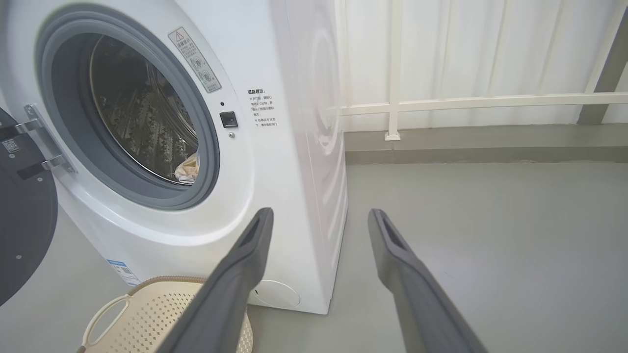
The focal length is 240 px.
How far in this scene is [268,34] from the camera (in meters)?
0.256

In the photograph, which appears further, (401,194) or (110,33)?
(401,194)

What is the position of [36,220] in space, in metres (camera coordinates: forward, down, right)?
(0.442, 0.051, -0.525)

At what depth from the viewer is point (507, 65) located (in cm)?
99.5

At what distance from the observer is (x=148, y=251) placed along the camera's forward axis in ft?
1.831

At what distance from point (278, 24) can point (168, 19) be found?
14.3cm

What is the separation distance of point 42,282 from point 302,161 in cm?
107.3

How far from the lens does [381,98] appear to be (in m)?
1.205

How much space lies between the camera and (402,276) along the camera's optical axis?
77 mm

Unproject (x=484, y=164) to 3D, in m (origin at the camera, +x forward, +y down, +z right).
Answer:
(1.040, -0.130, 0.767)

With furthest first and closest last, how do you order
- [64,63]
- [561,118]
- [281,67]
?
[561,118] > [64,63] > [281,67]

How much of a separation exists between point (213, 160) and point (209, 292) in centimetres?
35.5

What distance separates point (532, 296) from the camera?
20.78 inches

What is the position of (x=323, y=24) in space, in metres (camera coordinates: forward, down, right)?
(0.466, -0.333, 0.025)

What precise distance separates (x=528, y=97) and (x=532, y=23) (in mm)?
285

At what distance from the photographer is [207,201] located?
1.466ft

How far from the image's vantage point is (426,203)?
872 mm

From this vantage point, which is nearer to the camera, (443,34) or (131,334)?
(131,334)

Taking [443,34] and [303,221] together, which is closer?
[303,221]

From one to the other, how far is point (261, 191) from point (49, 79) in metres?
0.395

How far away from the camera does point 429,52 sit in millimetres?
1051

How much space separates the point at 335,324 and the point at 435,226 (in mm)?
451

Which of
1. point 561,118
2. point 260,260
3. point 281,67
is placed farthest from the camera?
point 561,118
